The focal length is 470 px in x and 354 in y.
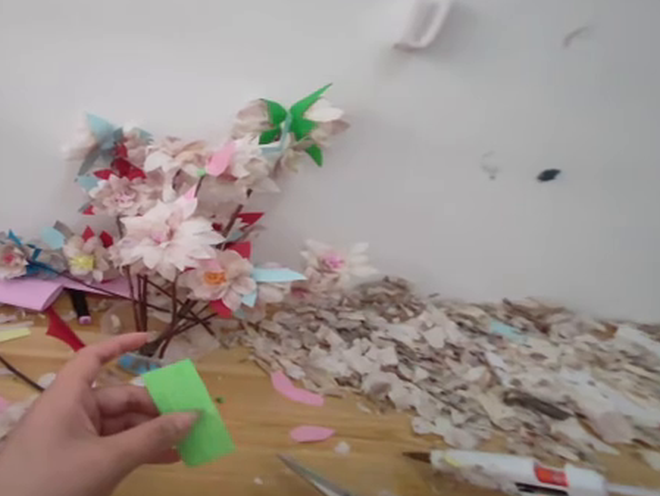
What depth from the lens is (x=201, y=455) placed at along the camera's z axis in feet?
0.736

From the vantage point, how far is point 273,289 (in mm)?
431

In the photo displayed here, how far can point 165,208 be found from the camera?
1.218ft

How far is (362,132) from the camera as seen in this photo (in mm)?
549

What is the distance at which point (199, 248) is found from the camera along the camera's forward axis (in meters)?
0.365

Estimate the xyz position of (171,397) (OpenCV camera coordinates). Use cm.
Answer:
(-7.9, 10.2, 23.0)

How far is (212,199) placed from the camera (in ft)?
1.497

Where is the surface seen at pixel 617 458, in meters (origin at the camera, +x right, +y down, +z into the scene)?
(0.246, 0.255, 0.543)

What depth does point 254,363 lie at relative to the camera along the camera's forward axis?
0.495m

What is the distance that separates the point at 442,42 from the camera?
53.4 cm

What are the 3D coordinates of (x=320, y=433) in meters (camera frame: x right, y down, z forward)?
(-0.012, 0.216, 0.437)

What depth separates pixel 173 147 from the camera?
16.20 inches

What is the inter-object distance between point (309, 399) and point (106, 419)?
281mm
